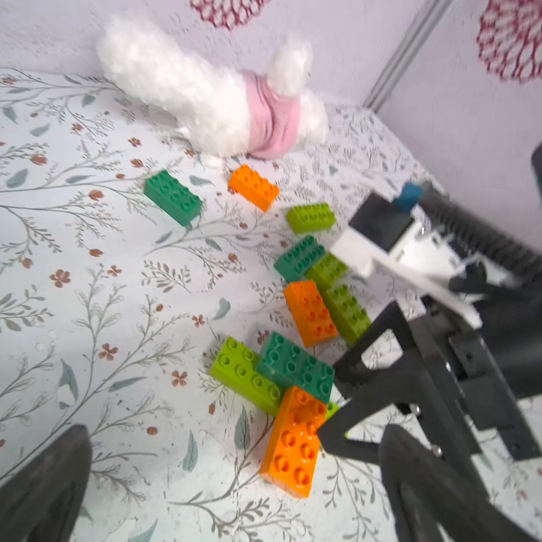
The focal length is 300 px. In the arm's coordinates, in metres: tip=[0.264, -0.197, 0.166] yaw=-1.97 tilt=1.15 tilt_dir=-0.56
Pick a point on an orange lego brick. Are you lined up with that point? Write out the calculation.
Orange lego brick: at (295, 445)
Spot straight below the gripper: (163, 483)
Gap right in the picture ~ 0.090 m
Gap up in the picture ~ 0.022 m
Picture right, in the arm's axes = (cos(yaw), sin(yaw)) = (cos(-1.97), sin(-1.97)) = (-0.389, -0.921)
Picture up, in the arm's axes = (-sin(yaw), cos(yaw)) = (0.921, -0.389)
Move = gap right * picture right + gap up * picture up = 0.090 * (-0.389, -0.921) + 0.022 * (0.921, -0.389) = (-0.015, -0.091) m
Target = tip + move = (0.264, -0.197) + (-0.015, -0.091) = (0.249, -0.288) m
Length of the move = sqrt((-0.015)**2 + (-0.091)**2) = 0.092 m
Lined up (within 0.02 m)? 0.092 >= 0.02, so no
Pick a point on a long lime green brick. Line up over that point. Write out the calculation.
Long lime green brick: at (231, 369)
Spot straight below the gripper: (163, 483)
Gap right in the picture ~ 0.043 m
Gap up in the picture ~ 0.075 m
Picture right, in the arm's axes = (cos(yaw), sin(yaw)) = (cos(-1.97), sin(-1.97)) = (-0.389, -0.921)
Picture up, in the arm's axes = (-sin(yaw), cos(yaw)) = (0.921, -0.389)
Move = gap right * picture right + gap up * picture up = 0.043 * (-0.389, -0.921) + 0.075 * (0.921, -0.389) = (0.052, -0.069) m
Target = tip + move = (0.264, -0.197) + (0.052, -0.069) = (0.316, -0.266) m
Length of the move = sqrt(0.052**2 + (-0.069)**2) = 0.086 m
Lined up to begin with (within 0.02 m)? 0.086 >= 0.02, so no
